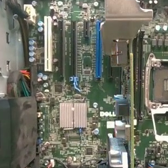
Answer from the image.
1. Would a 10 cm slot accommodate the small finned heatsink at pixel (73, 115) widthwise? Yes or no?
Yes.
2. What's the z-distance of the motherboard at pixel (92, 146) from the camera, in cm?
36.9 cm.
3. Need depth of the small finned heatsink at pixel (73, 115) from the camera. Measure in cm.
35.8 cm.
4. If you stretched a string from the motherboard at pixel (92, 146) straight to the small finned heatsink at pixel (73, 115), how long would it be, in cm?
6.2 cm.
